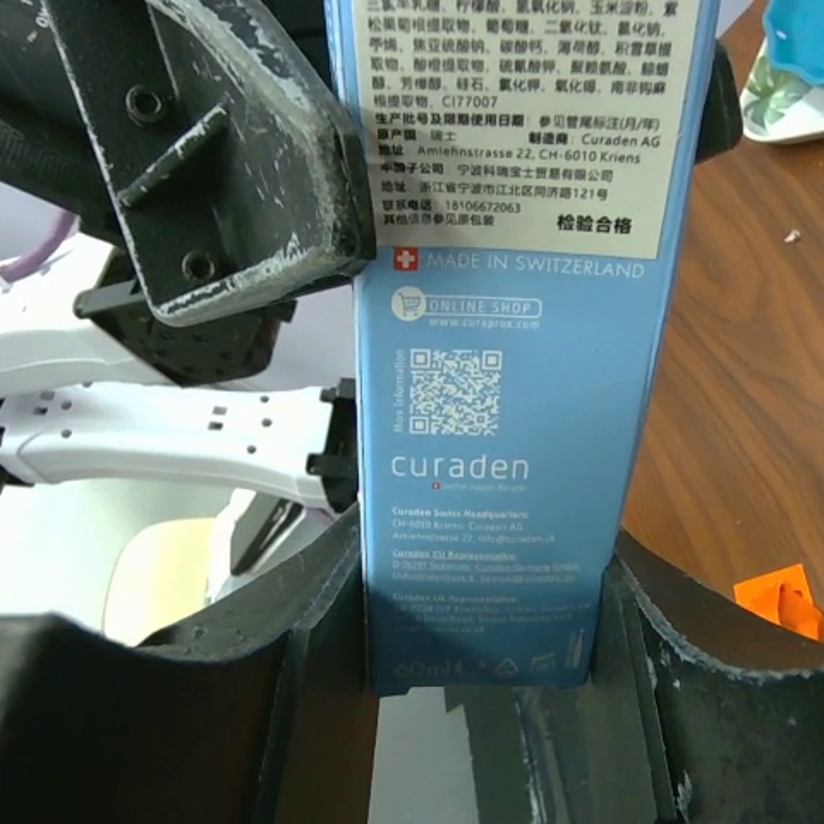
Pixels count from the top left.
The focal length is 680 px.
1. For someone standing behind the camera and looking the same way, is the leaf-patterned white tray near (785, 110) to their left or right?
right
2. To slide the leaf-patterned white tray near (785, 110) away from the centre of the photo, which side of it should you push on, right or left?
left
